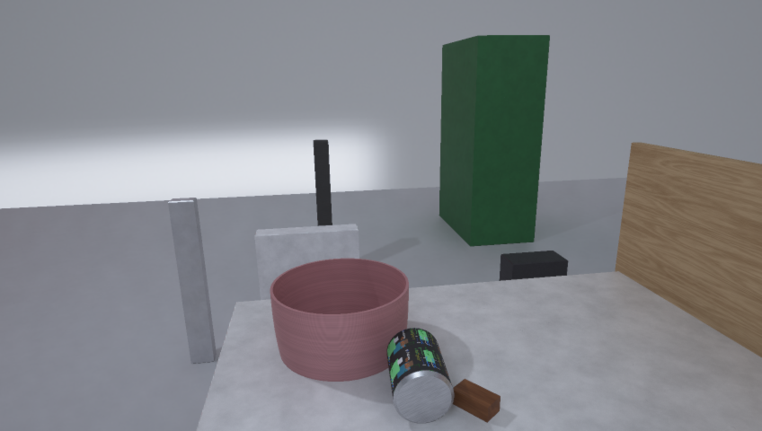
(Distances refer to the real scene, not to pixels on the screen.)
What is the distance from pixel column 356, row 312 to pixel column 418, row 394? around 134 mm
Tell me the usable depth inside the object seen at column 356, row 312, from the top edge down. around 101 mm
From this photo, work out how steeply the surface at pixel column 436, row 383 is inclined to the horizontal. around 90°
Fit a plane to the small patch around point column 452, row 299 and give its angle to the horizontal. around 0°
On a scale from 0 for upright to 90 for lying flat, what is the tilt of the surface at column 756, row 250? around 0°
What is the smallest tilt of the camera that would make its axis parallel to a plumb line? around 74°
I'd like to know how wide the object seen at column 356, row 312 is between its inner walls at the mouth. around 203 mm
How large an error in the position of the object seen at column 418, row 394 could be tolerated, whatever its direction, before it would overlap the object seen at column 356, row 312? around 6 mm
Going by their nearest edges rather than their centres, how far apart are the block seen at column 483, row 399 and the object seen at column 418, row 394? around 7 mm
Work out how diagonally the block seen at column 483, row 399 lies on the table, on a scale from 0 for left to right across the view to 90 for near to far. around 44°
